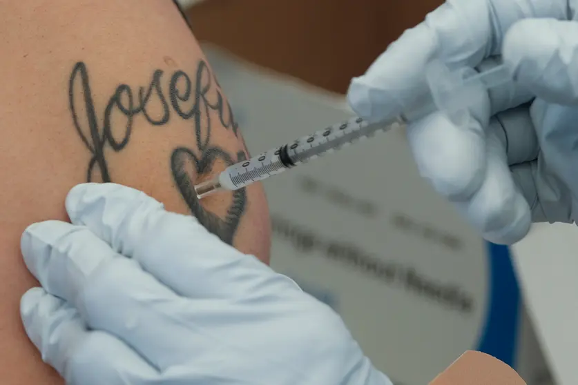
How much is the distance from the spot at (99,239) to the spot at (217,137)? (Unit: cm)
6.1 centimeters.
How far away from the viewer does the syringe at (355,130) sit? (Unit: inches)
11.8 inches.
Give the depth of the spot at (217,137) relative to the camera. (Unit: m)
0.299 meters.
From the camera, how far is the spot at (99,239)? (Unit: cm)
26.0 centimeters.
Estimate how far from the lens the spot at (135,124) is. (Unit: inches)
10.9 inches.
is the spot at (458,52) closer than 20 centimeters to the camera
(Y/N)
N.
